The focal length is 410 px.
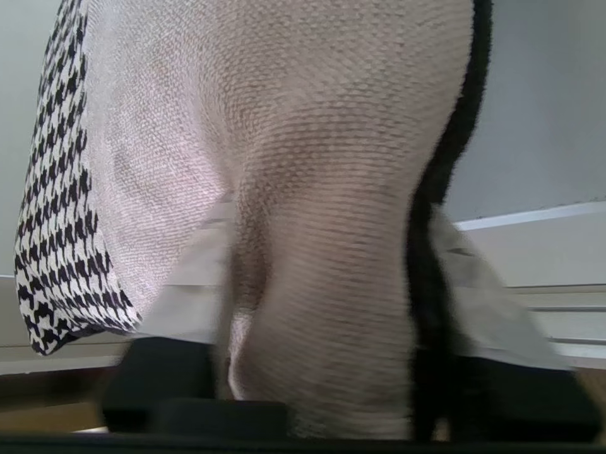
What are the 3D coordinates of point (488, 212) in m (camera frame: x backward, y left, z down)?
(-0.608, -0.273, -0.022)

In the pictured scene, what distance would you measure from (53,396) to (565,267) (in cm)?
79.3

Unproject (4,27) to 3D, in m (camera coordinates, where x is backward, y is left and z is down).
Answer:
(-0.507, 0.388, -0.259)

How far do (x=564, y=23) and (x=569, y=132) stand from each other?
0.524ft

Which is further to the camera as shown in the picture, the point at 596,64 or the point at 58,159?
the point at 596,64

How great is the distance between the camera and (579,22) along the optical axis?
1.834ft

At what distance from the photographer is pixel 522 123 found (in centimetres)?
59.1

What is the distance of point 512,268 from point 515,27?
0.361 metres

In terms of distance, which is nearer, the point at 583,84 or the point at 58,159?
the point at 58,159

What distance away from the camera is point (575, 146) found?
1.774ft

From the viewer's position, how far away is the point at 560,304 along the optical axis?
0.530 metres

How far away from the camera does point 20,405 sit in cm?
60.3

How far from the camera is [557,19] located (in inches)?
22.64

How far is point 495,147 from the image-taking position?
2.013 feet

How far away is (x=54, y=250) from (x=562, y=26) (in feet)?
2.223

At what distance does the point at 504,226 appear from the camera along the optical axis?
0.590 m

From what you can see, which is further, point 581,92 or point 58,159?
point 581,92

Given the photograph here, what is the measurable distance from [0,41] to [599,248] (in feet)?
2.623

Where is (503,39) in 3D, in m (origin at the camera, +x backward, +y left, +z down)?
(-0.624, -0.304, -0.285)

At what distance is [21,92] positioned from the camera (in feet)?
1.692

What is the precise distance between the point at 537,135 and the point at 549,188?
0.078 m
